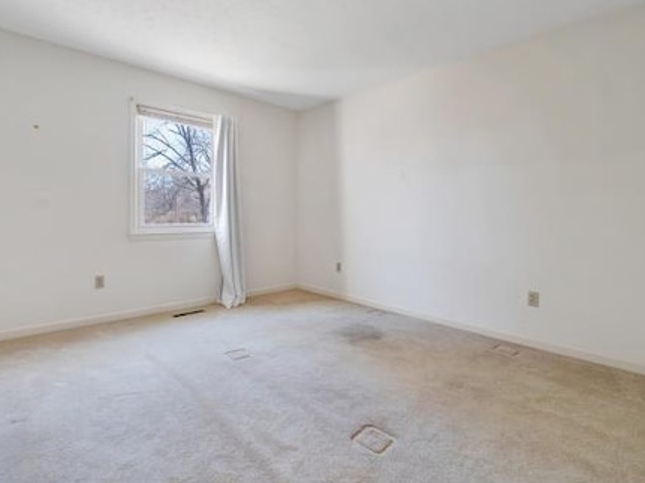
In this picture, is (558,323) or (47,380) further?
(558,323)

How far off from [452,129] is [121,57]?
2987 mm

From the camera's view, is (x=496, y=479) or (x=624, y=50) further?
(x=624, y=50)

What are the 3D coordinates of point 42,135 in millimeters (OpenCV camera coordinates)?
(-2273, -870, 3011)

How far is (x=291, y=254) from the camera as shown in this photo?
16.3 feet

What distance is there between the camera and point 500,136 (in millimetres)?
3033

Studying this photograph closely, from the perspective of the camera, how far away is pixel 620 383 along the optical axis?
2367 mm

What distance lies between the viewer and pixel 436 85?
3436 mm

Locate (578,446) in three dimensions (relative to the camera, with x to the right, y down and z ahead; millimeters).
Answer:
(1112, 884, 1751)

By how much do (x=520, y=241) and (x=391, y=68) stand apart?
1.87 meters

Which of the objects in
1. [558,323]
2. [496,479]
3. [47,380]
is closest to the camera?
[496,479]

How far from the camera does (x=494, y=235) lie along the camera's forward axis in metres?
3.12

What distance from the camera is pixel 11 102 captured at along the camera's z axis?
285cm

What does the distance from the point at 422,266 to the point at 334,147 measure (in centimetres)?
176

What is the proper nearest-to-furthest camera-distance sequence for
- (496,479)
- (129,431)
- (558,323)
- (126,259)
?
(496,479) < (129,431) < (558,323) < (126,259)

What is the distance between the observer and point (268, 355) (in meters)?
2.76

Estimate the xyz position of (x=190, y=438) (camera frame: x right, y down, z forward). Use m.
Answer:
(-0.59, 0.88, 1.76)

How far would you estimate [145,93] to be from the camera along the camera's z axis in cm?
356

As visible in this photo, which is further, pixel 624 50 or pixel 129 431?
pixel 624 50

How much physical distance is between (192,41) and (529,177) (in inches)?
110

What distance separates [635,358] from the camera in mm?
2535

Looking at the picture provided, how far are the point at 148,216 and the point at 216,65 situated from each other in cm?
158

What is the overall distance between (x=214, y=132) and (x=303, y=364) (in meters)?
2.72
